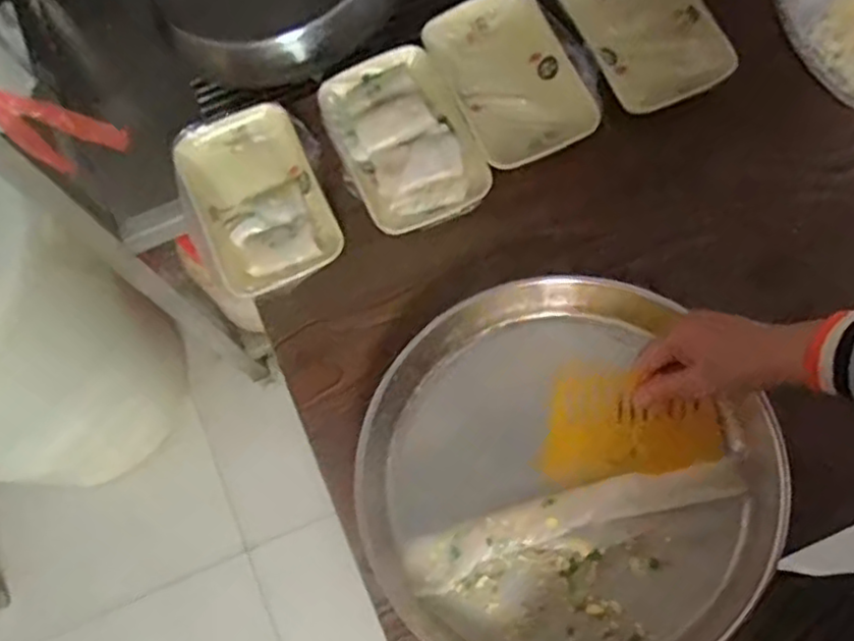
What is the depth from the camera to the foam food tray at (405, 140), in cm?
67.3
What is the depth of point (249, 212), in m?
0.663
